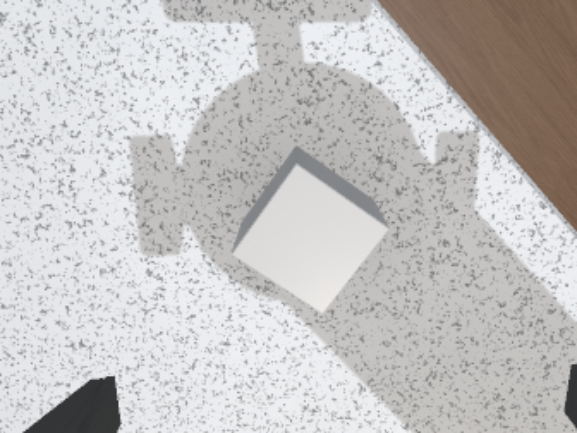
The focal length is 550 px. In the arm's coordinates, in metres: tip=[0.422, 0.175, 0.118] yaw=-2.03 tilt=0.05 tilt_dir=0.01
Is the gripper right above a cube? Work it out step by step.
Cube: pixel (309, 231)
Spot straight below the gripper: (324, 259)
Gap right in the image ≈ -0.004 m
Gap up in the image ≈ 0.009 m
Image right, in the arm's axes = (cos(yaw), sin(yaw)) = (cos(-2.03), sin(-2.03)) = (-0.443, -0.896)
Image up, in the arm's axes = (-sin(yaw), cos(yaw)) = (0.896, -0.443)
Move = gap right × image right + gap up × image up = -0.004 × (-0.443, -0.896) + 0.009 × (0.896, -0.443) = (0.010, 0.000) m
New position = tip + move = (0.422, 0.175) + (0.010, 0.000) = (0.432, 0.175) m
Distance to move = √(0.010² + 0.000²) = 0.010 m
Lined up (within 0.02 m)? 0.010 < 0.02, so yes
